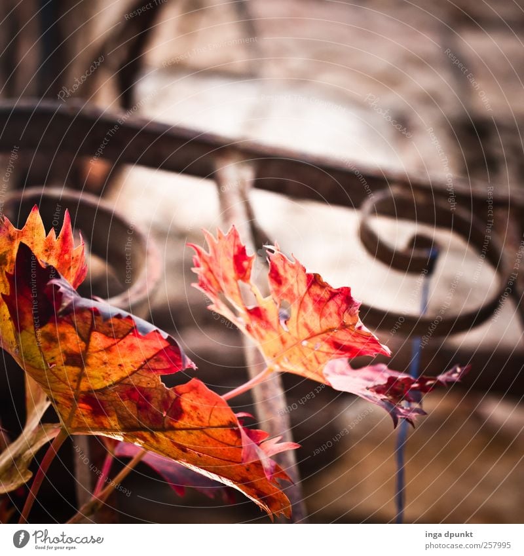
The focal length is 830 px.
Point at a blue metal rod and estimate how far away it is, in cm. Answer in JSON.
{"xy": [405, 423], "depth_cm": 45.3}
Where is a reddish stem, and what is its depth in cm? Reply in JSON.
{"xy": [42, 474], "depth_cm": 36.9}
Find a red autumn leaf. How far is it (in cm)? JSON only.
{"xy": [300, 323], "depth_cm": 37.8}
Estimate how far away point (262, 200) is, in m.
0.622
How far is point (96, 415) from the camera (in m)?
0.348
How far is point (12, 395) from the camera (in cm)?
53.0
